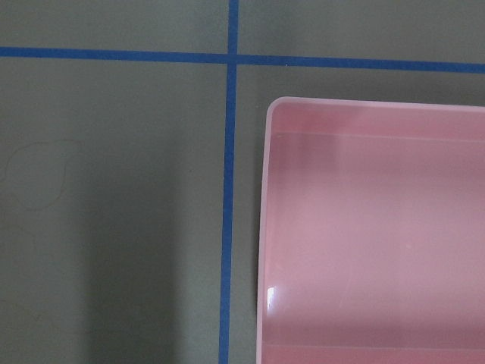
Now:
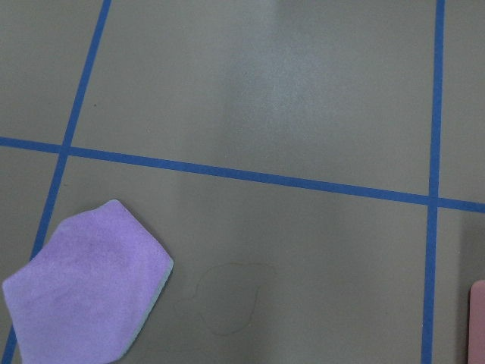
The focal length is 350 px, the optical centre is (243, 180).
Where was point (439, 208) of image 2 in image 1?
[237, 66]
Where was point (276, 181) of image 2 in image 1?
[74, 55]
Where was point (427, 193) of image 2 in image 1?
[226, 51]
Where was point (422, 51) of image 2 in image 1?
out of view
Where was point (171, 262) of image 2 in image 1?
out of view
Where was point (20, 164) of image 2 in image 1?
out of view
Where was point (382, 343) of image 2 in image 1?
[187, 198]
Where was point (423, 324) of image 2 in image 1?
[224, 176]
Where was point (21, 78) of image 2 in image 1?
out of view
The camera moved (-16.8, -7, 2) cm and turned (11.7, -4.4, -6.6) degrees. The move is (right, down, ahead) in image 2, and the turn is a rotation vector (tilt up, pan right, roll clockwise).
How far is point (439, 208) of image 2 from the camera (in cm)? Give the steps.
Same point in image 1: (237, 66)
Lens distortion: small
With the camera's turn undone = (237, 66) rotated by (-11.7, 4.4, 6.6) degrees = (272, 142)
Parallax in x = 272 - 439 = -167 px
Pixels from centre = 272 - 243 = 29 px
Depth = (focal length · move right - pixels from centre · move ahead) / parallax = (350 · (-16.8) - 29 · 2) / (-167) = (-5880 - 58) / (-167) = -5938 / (-167) = 35.6 cm
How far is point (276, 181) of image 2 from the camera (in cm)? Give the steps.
Same point in image 1: (74, 55)
Lens distortion: small
With the camera's turn undone = (74, 55) rotated by (-11.7, 4.4, 6.6) degrees = (124, 118)
Parallax in x = 124 - 276 = -152 px
Pixels from centre = 124 - 243 = -119 px
Depth = (focal length · move right - pixels from centre · move ahead) / parallax = (350 · (-16.8) - (-119) · 2) / (-152) = (-5880 - (-238)) / (-152) = -5642 / (-152) = 37.1 cm
